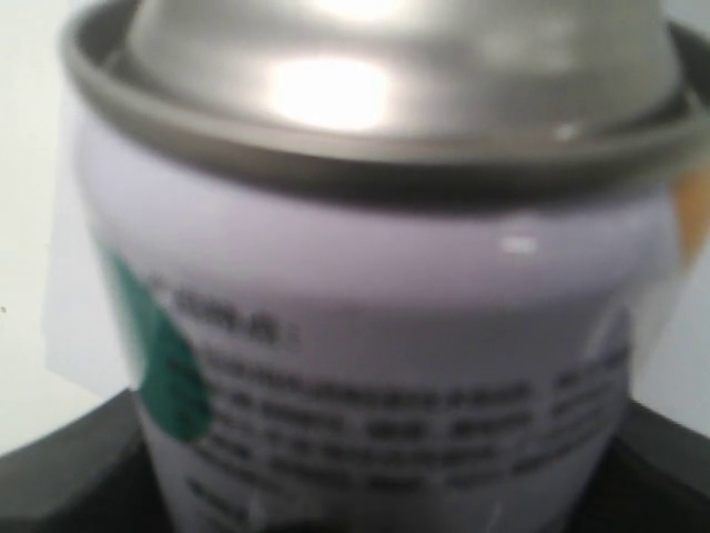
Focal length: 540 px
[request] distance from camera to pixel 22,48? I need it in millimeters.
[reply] About 162 mm
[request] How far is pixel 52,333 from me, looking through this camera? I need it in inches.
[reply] About 7.6 in
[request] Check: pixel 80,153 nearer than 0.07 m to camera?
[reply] No
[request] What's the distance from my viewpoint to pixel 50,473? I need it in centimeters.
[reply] About 6.4 cm
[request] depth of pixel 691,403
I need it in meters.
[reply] About 0.125 m
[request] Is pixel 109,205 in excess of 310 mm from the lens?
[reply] No
